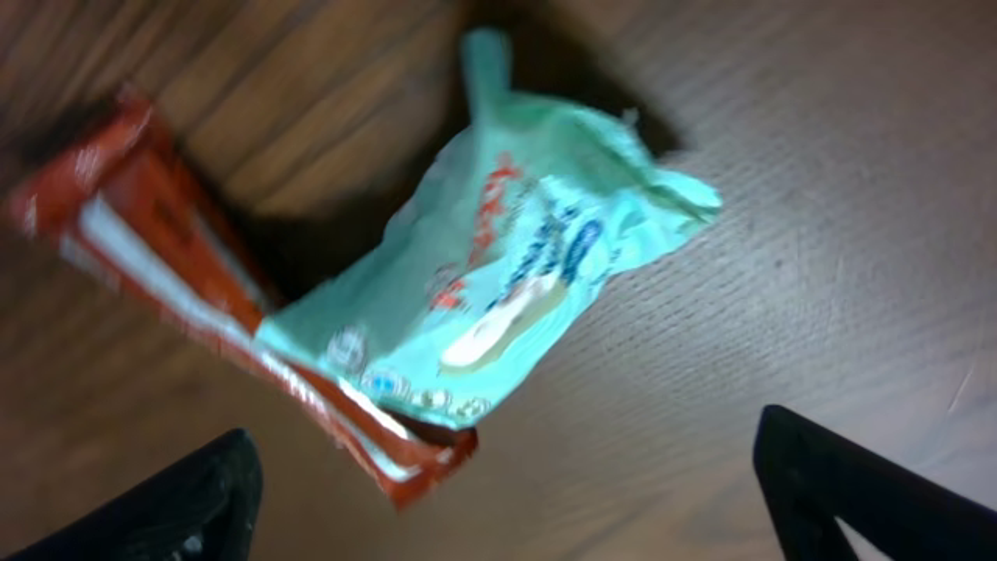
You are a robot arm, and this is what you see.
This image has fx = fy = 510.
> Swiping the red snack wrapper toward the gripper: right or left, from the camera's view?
right
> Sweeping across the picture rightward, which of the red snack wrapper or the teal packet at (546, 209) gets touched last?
the teal packet
